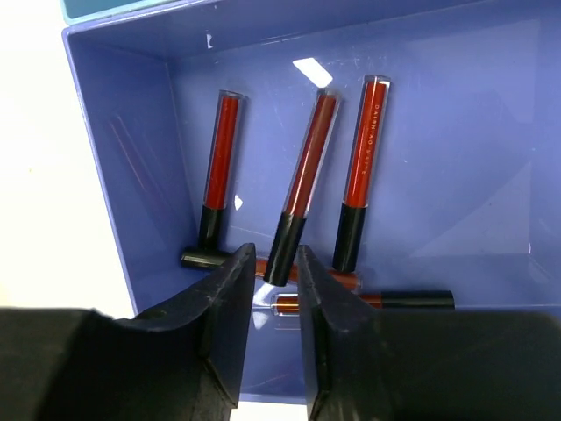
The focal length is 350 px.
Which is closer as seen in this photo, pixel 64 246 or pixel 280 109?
pixel 280 109

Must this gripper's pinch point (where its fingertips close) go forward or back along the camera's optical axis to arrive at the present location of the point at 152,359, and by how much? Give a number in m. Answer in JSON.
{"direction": "back", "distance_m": 0.100}

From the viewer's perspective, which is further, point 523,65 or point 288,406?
point 288,406

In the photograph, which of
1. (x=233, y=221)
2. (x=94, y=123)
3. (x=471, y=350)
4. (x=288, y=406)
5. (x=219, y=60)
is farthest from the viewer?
(x=288, y=406)

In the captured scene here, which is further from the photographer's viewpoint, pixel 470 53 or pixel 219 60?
pixel 219 60

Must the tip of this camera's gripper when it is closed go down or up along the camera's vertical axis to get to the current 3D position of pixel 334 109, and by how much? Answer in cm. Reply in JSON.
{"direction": "up", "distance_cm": 6.9}

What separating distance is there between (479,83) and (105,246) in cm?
25.2

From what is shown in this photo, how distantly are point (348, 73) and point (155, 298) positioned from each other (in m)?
0.151

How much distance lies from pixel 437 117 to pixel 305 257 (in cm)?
10.6

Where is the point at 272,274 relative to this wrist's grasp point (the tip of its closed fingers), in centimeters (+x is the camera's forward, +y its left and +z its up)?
(3.2, 0.3, -1.6)

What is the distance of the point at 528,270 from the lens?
0.181m

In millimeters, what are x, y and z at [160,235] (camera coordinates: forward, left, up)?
(181, 67, -14)

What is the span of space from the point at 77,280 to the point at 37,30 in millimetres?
171

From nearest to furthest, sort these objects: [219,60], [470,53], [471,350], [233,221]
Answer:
[471,350], [470,53], [219,60], [233,221]

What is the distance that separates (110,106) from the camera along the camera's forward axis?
0.494ft

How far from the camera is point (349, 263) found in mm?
190

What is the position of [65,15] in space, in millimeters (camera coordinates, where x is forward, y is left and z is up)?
(130, 85, 74)

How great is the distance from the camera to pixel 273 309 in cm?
21.5

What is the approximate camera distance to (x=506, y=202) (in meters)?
0.175

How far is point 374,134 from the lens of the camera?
0.172 metres

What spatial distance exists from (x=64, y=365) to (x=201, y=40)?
163mm

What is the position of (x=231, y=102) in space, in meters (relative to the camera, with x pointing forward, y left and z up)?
(0.186, 0.031, 0.057)

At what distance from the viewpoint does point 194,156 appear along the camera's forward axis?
204 mm

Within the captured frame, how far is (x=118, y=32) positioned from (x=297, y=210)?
4.29 inches

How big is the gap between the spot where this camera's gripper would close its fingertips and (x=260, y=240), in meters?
0.061

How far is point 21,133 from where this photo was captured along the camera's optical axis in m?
0.235

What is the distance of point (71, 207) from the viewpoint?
24.1 cm
